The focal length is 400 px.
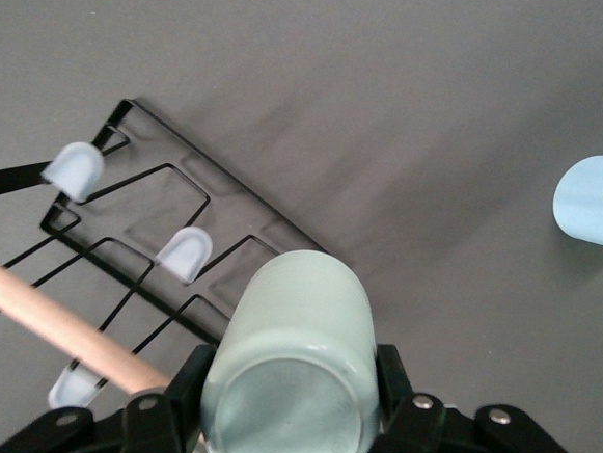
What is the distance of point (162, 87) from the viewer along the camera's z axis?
0.32 metres

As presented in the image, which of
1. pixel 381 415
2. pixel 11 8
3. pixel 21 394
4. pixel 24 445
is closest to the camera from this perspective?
pixel 24 445

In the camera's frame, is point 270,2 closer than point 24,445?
No

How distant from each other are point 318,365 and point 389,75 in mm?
263

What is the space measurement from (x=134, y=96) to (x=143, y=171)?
5.9cm

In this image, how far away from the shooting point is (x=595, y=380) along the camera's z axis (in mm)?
393

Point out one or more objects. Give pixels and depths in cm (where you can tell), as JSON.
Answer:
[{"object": "light blue cup", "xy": [602, 203], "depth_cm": 29.8}, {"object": "rack wire", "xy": [222, 178]}]

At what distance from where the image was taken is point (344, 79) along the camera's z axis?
1.045 ft

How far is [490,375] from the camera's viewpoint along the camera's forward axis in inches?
15.27

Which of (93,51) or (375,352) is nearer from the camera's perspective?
(375,352)

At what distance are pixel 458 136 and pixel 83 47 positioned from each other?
0.30 meters

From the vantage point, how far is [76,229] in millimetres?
342

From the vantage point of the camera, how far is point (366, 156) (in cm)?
33.4

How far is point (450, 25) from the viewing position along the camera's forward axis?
310mm

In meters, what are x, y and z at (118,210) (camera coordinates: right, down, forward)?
(-0.153, -0.013, 0.340)

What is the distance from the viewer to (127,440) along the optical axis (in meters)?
0.10

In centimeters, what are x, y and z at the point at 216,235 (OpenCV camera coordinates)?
(-7.3, 0.8, 34.7)

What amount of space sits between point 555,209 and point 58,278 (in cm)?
44.0
